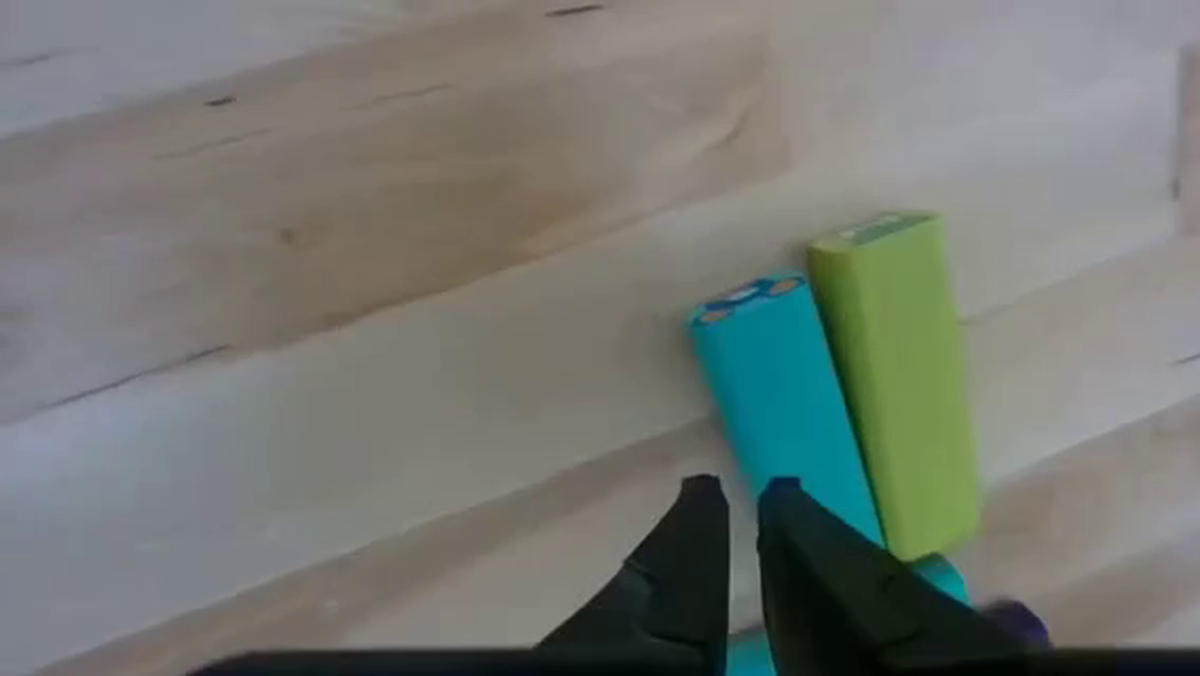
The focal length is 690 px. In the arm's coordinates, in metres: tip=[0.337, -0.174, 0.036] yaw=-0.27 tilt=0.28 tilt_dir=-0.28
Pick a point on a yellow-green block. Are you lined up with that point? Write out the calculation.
Yellow-green block: pixel (898, 381)
Spot straight below the gripper: (674, 410)
Gap right in the image ≈ 0.046 m
Gap up in the image ≈ 0.007 m
Image right, in the arm's axes = (cos(yaw), sin(yaw)) = (cos(-0.27), sin(-0.27)) = (0.964, -0.267)
Image up, in the arm's axes = (-sin(yaw), cos(yaw)) = (0.267, 0.964)
Move = gap right * image right + gap up * image up = 0.046 * (0.964, -0.267) + 0.007 * (0.267, 0.964) = (0.046, -0.006) m
New position = tip + move = (0.337, -0.174) + (0.046, -0.006) = (0.383, -0.180) m
Length of the move = sqrt(0.046^2 + (-0.006)^2) = 0.046 m
Lined up (within 0.02 m)? 0.046 >= 0.02, so no
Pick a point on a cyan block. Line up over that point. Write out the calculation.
Cyan block: pixel (772, 391)
Spot straight below the gripper: (674, 410)
Gap right in the image ≈ 0.017 m
Gap up in the image ≈ 0.008 m
Image right, in the arm's axes = (cos(yaw), sin(yaw)) = (cos(-0.27), sin(-0.27)) = (0.964, -0.267)
Image up, in the arm's axes = (-sin(yaw), cos(yaw)) = (0.267, 0.964)
Move = gap right * image right + gap up * image up = 0.017 * (0.964, -0.267) + 0.008 * (0.267, 0.964) = (0.019, 0.003) m
New position = tip + move = (0.337, -0.174) + (0.019, 0.003) = (0.356, -0.171) m
Length of the move = sqrt(0.019^2 + 0.003^2) = 0.019 m
Lined up before the move (within 0.02 m)? 0.019 < 0.02, so yes
